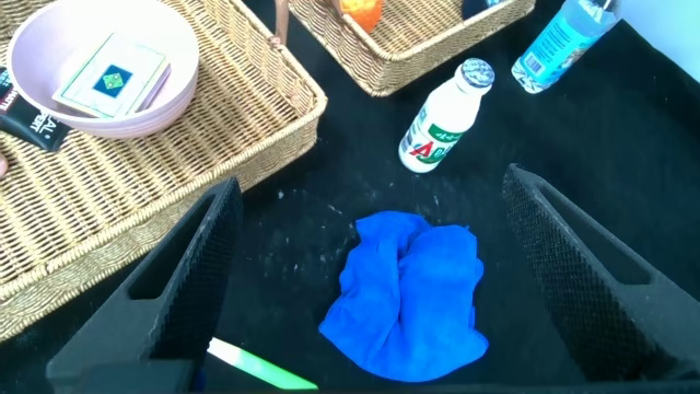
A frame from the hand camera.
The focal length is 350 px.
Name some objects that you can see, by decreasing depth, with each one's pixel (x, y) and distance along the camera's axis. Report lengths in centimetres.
1. wicker basket: [412, 37]; 50.9 cm
2. clear blue bottle: [579, 24]; 42.4 cm
3. white plastic bottle: [450, 111]; 33.1 cm
4. black tube: [19, 118]; 31.9 cm
5. pink bowl: [47, 48]; 31.8 cm
6. wicker basket: [71, 218]; 31.8 cm
7. blue cloth: [404, 311]; 30.9 cm
8. green marker: [232, 355]; 29.3 cm

